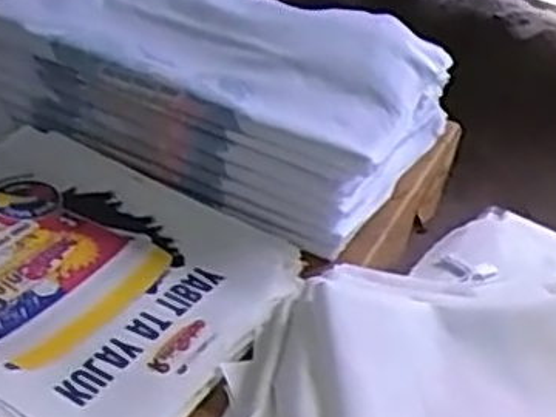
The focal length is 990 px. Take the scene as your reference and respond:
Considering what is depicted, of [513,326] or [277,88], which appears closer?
[513,326]

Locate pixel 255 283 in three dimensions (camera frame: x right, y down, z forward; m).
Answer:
(-0.023, 0.079, 1.042)

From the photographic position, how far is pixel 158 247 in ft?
3.496

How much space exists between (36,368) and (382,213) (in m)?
0.462

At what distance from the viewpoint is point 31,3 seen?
136.8cm

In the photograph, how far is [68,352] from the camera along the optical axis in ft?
3.050

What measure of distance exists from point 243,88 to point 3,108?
317 millimetres

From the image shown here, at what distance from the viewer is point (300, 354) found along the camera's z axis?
94.2 cm

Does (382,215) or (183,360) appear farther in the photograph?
(382,215)

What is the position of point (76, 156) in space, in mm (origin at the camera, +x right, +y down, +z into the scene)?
(-239, -62, 1182)

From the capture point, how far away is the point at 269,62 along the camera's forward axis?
1.230 meters

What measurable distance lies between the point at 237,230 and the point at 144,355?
21.8 cm

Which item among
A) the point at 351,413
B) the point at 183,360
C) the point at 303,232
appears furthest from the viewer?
the point at 303,232

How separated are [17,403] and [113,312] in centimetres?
14.3

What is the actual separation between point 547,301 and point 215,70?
48.5 centimetres

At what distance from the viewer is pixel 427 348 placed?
939 mm

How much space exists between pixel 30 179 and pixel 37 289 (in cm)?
19.4

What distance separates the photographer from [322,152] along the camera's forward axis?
3.630 ft

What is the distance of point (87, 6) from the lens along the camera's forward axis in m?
1.331

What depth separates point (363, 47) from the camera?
48.13 inches

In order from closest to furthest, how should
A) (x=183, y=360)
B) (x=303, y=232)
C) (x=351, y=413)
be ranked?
(x=351, y=413), (x=183, y=360), (x=303, y=232)

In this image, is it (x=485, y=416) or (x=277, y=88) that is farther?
(x=277, y=88)

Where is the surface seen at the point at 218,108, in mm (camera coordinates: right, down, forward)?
(-68, -115, 1135)
